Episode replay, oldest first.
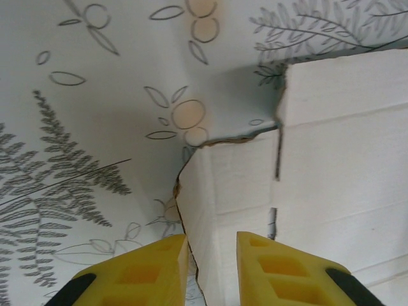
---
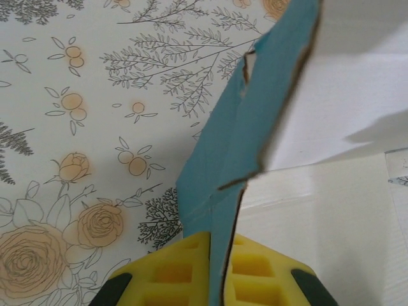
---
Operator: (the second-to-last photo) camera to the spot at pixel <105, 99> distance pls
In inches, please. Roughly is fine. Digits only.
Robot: 3
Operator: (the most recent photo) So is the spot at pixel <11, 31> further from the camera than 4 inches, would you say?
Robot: Yes.
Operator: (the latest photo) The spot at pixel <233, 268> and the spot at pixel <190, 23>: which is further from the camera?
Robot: spot at pixel <190, 23>
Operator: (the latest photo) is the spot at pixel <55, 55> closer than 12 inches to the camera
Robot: Yes.
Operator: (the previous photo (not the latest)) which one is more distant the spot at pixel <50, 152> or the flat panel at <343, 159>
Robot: flat panel at <343, 159>
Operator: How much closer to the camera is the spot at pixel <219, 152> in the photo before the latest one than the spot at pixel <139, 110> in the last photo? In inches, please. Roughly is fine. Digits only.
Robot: 3
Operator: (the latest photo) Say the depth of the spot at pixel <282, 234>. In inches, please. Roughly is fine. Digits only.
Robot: 7
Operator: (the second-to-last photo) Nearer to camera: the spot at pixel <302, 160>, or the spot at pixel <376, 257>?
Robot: spot at pixel <302, 160>
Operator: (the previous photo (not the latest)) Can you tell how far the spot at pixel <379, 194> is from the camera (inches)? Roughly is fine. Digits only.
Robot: 6
